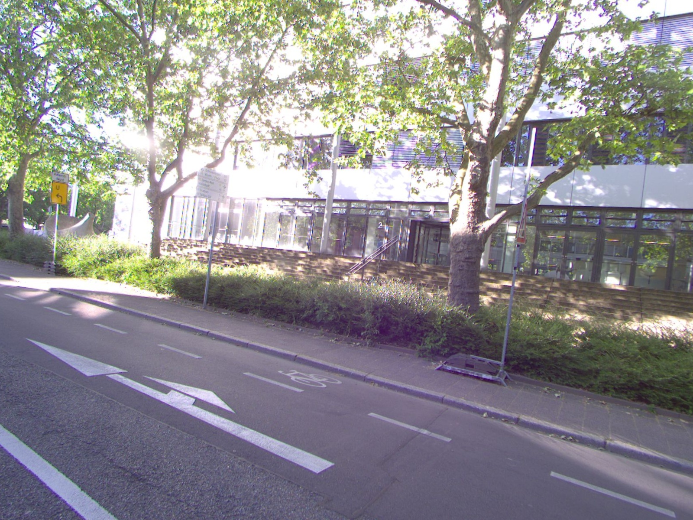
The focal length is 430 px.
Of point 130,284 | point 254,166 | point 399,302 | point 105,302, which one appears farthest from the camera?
point 254,166

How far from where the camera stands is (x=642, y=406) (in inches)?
259

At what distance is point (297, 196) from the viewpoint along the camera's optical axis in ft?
86.3

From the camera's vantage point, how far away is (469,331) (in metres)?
7.95

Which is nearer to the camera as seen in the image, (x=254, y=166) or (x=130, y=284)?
(x=130, y=284)

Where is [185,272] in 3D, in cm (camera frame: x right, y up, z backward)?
(-485, -36, -1265)

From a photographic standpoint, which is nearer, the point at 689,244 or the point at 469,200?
the point at 469,200

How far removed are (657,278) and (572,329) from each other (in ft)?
51.3

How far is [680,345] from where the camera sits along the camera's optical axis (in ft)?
25.3

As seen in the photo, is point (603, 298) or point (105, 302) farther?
point (603, 298)

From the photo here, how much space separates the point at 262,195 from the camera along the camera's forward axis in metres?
27.7

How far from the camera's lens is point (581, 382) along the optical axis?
7.14 metres

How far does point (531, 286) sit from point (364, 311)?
8326 millimetres

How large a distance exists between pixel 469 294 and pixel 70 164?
20.6 m

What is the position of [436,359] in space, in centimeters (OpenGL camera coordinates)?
(171, -183, -813)

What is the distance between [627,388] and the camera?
6.77 metres

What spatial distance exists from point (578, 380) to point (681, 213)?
46.1ft

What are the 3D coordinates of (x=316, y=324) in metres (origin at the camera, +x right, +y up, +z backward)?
(-0.70, -1.44, -9.86)

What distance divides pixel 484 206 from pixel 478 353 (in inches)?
114

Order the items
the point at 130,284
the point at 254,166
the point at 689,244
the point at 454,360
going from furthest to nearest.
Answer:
the point at 689,244 > the point at 254,166 > the point at 130,284 > the point at 454,360

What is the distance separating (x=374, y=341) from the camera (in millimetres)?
8836

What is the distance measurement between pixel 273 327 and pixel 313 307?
1.06 metres

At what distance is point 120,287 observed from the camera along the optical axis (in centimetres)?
1335
